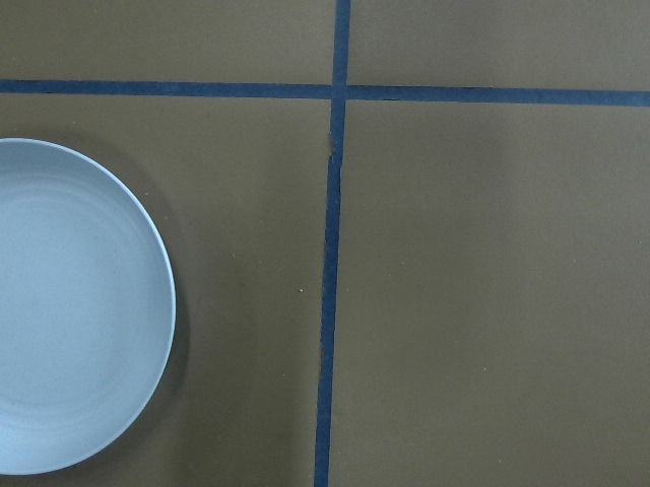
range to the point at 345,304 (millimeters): 332
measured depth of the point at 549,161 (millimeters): 323
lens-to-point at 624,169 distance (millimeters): 320
